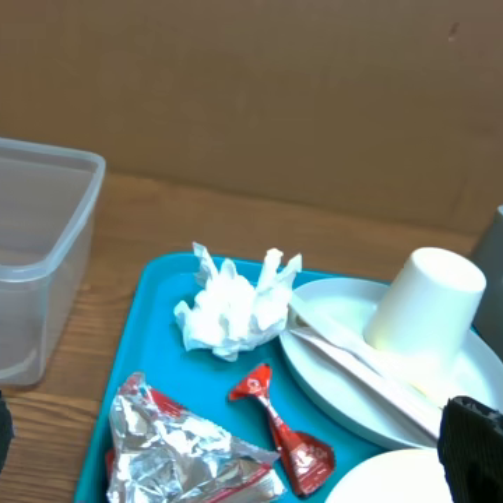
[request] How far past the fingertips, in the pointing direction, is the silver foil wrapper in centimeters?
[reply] 9.2 centimetres
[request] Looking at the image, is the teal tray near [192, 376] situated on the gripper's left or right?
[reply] Left
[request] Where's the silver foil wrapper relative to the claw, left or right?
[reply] Left
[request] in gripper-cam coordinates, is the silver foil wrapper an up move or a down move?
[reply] Down
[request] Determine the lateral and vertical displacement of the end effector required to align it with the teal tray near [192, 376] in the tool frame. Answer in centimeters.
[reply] Left 2.4 centimetres and down 14.7 centimetres
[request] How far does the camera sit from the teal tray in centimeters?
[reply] 32.0 centimetres
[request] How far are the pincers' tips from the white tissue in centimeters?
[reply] 23.1 centimetres
